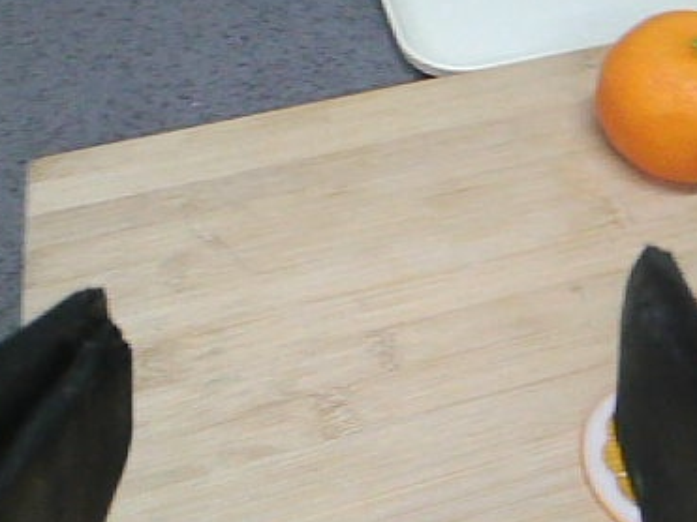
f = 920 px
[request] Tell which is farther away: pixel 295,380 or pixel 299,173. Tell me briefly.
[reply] Of the pair pixel 295,380 and pixel 299,173, the one farther out is pixel 299,173.
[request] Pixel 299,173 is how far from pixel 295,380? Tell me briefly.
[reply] In the real scene, pixel 295,380 and pixel 299,173 are separated by 10.2 cm, point to point.
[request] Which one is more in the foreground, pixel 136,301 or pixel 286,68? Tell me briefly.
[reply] Between pixel 286,68 and pixel 136,301, the nearer to the camera turns out to be pixel 136,301.
